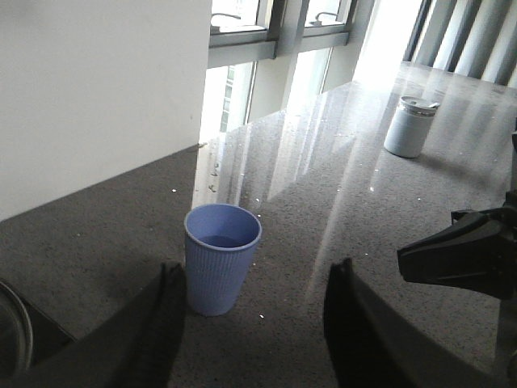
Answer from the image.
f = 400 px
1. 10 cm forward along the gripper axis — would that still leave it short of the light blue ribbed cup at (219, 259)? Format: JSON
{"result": true}
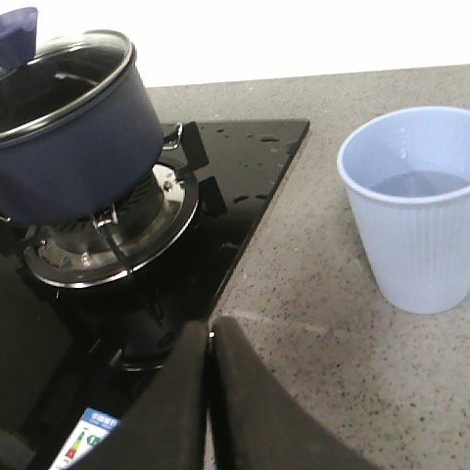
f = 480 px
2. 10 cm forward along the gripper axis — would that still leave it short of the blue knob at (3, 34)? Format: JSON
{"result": true}
